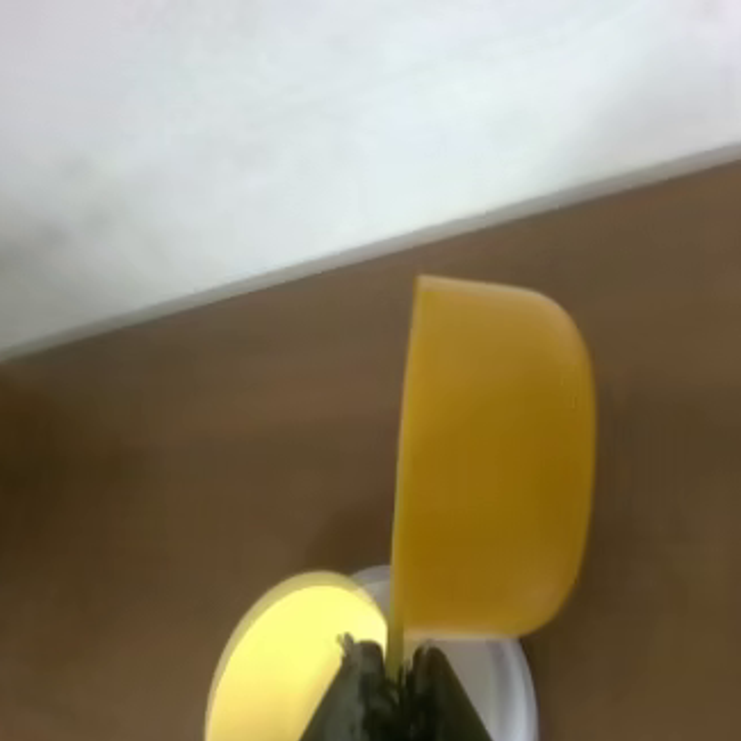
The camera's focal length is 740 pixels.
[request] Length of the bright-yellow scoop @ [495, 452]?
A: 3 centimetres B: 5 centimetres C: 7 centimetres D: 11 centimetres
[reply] B
